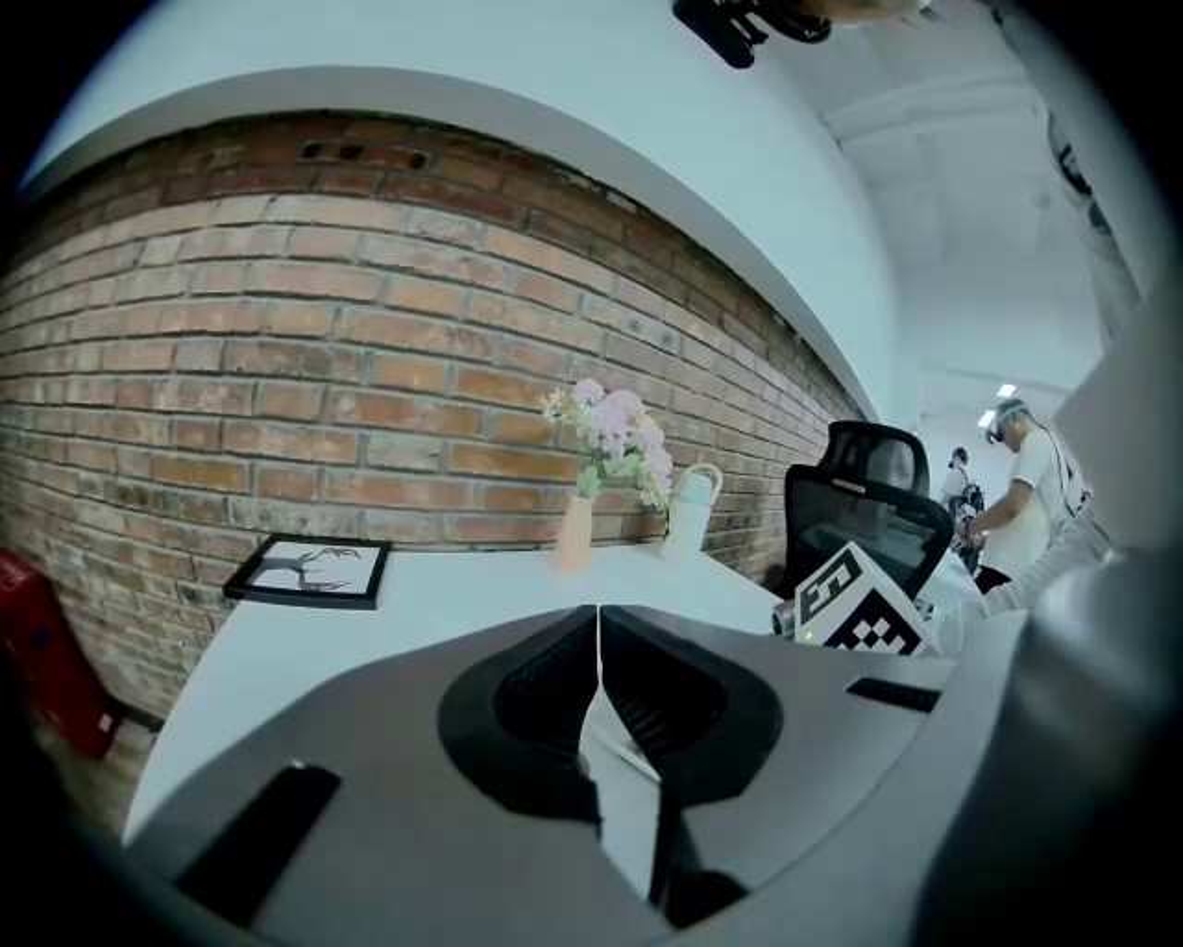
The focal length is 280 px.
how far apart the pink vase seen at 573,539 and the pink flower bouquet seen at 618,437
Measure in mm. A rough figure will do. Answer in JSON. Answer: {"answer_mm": 189}
